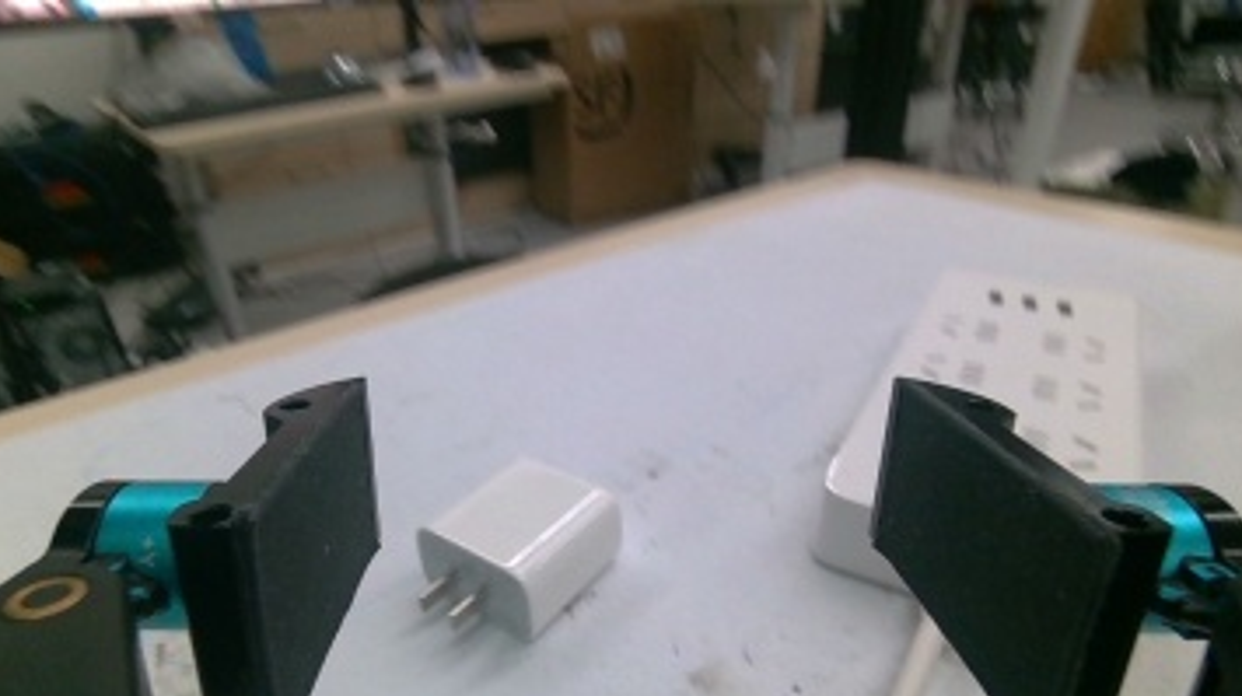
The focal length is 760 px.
Pretend the robot grabs the power strip and brings it to the charger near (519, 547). Does the gripper carry it left or right in the frame?
Left.

Is the charger too wide to grasp if the fingers open to 4 in? (Y/N)
N.

In the image, is the charger up or down from the power strip?
Down.

